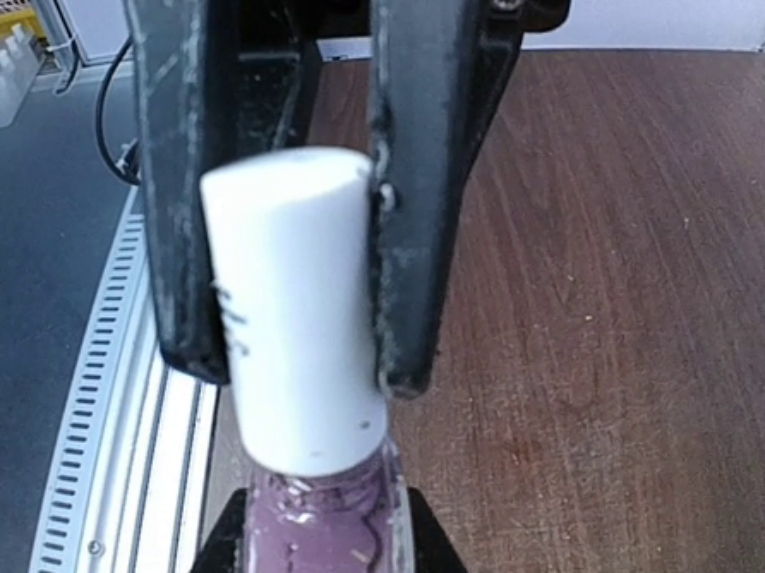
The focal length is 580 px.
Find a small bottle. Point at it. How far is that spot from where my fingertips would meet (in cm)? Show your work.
Where the fingertips would meet: pixel (324, 519), depth: about 9.2 cm
Small bottle: pixel (328, 546), depth: about 6.0 cm
Ahead = object depth - fingertip depth = 6.0 - 9.2 = -3.2 cm
Right of the fingertips: about 0.0 cm
Down from the fingertips: about -1.5 cm
Straight-line distance = sqrt(ahead^2 + right^2 + down^2) = sqrt((-3.2)^2 + 0.0^2 + (-1.5)^2) = 3.5 cm
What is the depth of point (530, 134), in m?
0.560
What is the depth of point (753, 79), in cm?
57.8
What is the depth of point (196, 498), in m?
0.370
